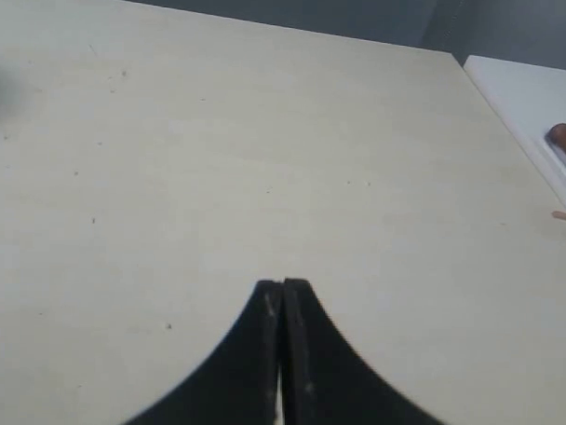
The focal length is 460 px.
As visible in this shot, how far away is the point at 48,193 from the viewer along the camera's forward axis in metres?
0.340

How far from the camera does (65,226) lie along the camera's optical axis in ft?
1.056

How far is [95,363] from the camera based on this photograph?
0.859ft

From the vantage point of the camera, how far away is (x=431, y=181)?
0.444 meters

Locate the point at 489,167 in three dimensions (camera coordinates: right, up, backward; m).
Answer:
(0.216, 0.047, -0.480)

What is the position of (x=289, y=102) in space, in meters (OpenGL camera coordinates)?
(0.007, 0.119, -0.492)

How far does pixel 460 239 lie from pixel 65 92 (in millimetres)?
380

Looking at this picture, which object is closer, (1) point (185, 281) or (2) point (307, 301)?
(2) point (307, 301)

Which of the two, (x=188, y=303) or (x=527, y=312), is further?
(x=527, y=312)

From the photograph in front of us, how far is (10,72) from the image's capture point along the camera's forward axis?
432mm

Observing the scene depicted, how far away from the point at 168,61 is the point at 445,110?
0.326m

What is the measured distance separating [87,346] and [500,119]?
1.671 feet

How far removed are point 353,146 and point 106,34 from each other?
307mm

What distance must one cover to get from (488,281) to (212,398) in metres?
0.346

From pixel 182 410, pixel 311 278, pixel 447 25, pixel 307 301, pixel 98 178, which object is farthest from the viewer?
pixel 447 25

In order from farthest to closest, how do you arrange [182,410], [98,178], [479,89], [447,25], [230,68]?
[447,25] → [479,89] → [230,68] → [98,178] → [182,410]

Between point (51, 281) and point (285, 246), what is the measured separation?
158 mm

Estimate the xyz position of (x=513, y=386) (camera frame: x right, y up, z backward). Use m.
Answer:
(0.150, -0.113, -0.306)

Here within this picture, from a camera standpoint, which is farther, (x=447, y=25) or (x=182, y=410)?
(x=447, y=25)

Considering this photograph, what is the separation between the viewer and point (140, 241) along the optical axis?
32.6cm

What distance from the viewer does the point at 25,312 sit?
274 millimetres

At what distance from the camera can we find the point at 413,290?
0.345 meters

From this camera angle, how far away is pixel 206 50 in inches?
21.07
